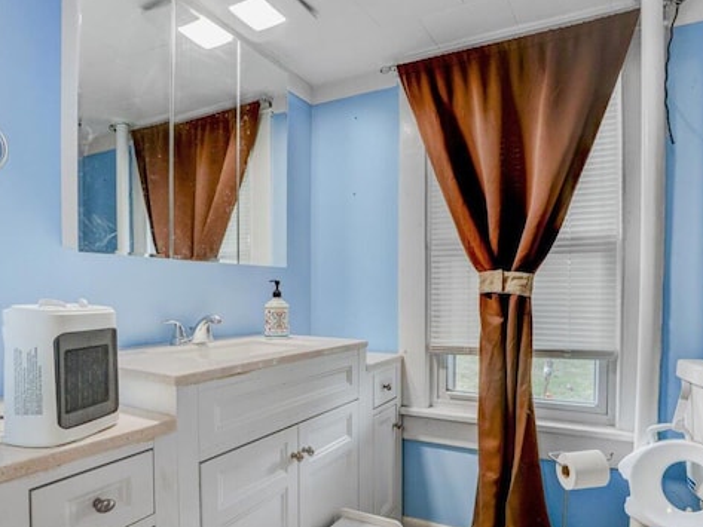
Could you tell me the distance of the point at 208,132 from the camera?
1.73 meters

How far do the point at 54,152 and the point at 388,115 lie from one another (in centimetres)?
133

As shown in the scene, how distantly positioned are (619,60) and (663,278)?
82cm

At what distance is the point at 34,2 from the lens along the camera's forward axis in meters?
1.28

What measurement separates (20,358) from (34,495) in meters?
0.24

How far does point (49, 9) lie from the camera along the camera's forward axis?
4.29 feet

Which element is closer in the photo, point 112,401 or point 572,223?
point 112,401

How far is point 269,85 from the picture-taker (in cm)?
198

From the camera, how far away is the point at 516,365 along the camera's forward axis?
4.99 ft

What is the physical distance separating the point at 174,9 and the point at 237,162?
1.83 ft

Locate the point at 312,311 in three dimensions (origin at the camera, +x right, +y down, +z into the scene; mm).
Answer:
(-192, 257, 2221)

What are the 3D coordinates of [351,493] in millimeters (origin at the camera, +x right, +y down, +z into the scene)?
(7, 892, 1564)

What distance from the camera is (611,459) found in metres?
1.46

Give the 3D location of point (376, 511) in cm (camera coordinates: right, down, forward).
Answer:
(11, 105, 170)

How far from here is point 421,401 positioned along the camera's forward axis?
73.9 inches

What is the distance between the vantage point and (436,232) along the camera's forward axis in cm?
190

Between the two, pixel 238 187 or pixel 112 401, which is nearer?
pixel 112 401

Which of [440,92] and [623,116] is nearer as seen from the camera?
[623,116]

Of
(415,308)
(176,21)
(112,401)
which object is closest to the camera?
(112,401)

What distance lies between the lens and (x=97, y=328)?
90cm

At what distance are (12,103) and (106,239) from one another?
1.34 feet

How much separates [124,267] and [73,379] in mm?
657

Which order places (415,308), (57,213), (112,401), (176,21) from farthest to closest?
1. (415,308)
2. (176,21)
3. (57,213)
4. (112,401)
